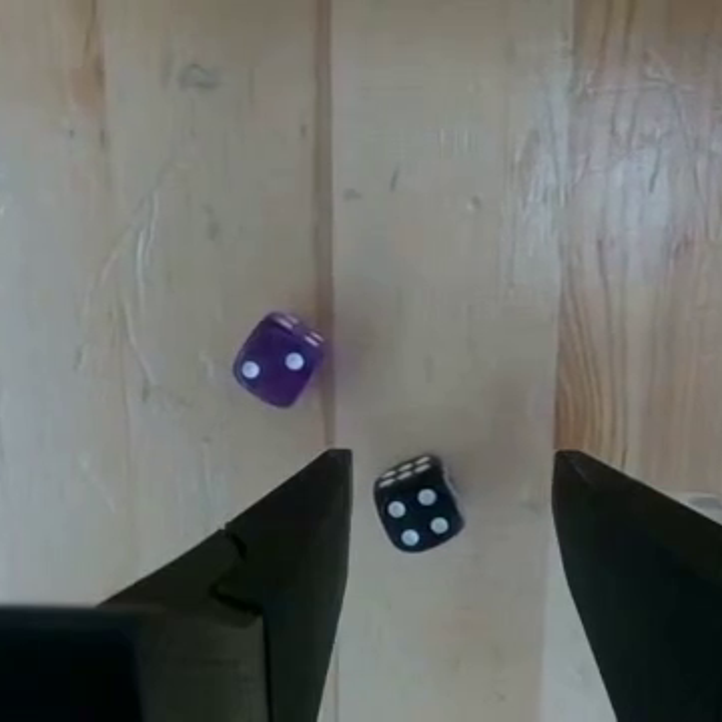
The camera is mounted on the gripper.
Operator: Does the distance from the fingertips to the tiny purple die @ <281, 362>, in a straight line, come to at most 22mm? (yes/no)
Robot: no
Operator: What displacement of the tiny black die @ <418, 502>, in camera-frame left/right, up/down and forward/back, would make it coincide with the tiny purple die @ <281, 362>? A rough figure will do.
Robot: 25mm left, then 27mm up, then 8mm back
